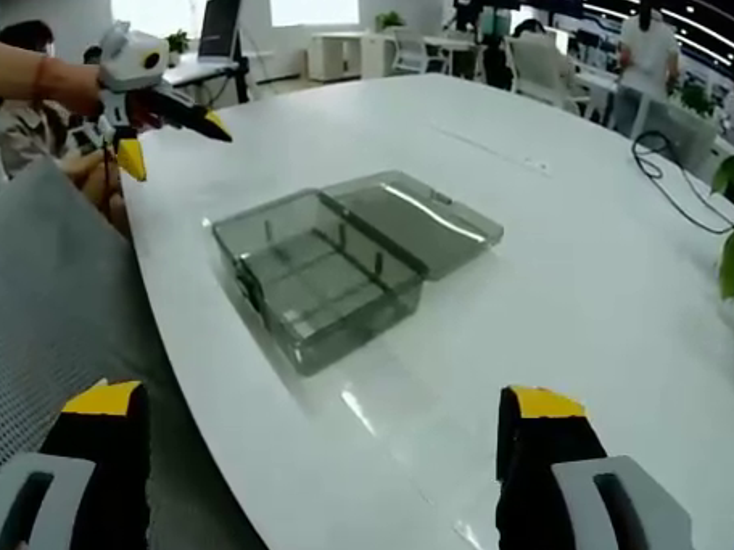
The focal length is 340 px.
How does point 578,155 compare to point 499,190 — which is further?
point 578,155

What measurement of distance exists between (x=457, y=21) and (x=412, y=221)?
172.43 inches

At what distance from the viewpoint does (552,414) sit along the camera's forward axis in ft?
0.297

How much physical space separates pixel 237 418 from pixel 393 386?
109mm

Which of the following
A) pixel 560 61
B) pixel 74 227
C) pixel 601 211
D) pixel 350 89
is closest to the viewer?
pixel 74 227

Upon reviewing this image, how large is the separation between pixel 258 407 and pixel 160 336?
0.428 feet

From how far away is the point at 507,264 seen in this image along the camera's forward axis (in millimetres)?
332

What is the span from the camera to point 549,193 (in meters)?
0.451

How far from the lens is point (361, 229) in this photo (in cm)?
30.6

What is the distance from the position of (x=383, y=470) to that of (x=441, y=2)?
736.6cm

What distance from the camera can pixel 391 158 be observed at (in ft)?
1.691

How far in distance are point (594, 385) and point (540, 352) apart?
2.33 inches

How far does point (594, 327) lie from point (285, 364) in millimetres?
275

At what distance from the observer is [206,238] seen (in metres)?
0.348

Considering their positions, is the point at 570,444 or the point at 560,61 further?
the point at 560,61

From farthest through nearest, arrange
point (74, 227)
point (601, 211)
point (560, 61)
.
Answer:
1. point (560, 61)
2. point (601, 211)
3. point (74, 227)

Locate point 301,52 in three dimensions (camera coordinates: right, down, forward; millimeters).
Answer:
(-922, -3403, 4337)

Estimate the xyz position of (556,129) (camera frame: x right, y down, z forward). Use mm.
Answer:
(497, -351, 717)

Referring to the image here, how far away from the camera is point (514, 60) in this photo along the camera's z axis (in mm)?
1750

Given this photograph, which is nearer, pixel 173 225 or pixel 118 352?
pixel 118 352

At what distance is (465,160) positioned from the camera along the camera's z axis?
1.719 feet

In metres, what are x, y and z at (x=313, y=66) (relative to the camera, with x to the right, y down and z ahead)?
(-0.728, -3.050, 4.281)

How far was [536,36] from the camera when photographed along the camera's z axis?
1.513 meters
